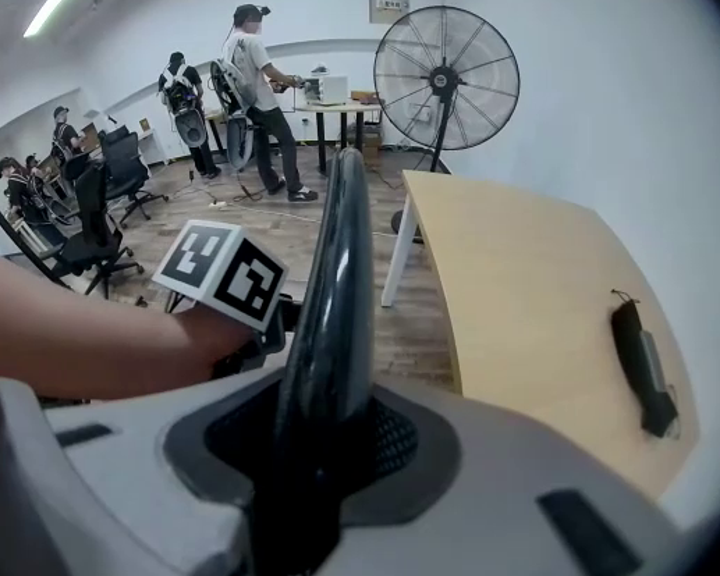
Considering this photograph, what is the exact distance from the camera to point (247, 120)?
3.941 ft

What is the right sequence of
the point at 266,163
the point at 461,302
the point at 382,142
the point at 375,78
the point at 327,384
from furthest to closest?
1. the point at 382,142
2. the point at 266,163
3. the point at 375,78
4. the point at 461,302
5. the point at 327,384

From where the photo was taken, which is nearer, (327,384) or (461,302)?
(327,384)

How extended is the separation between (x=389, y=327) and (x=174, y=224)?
7.201 ft

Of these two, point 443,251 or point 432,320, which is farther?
point 432,320

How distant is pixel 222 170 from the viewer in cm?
225.2

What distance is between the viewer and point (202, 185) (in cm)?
198.7

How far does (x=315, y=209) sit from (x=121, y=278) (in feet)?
6.174

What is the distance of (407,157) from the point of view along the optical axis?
265.5cm

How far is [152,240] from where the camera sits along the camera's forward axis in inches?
54.71

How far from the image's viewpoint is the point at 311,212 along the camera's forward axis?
5.688 ft

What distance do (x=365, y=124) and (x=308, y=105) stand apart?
1.114 meters

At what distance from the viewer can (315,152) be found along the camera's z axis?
2.617m

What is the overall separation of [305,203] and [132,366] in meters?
1.942

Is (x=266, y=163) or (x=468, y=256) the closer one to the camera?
(x=468, y=256)

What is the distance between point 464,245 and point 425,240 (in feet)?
0.295

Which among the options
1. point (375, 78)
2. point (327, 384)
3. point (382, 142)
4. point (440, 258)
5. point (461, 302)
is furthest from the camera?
point (382, 142)

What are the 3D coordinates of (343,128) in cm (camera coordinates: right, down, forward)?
(-12.9, -192.1, 213.7)

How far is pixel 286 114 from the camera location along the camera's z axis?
2361mm

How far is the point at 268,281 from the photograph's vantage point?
0.164 meters

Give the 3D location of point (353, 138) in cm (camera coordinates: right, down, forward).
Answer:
(-2.2, -203.1, 247.4)

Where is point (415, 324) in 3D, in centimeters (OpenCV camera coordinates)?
(31.9, 21.1, 121.1)

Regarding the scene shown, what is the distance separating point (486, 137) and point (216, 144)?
3578 mm
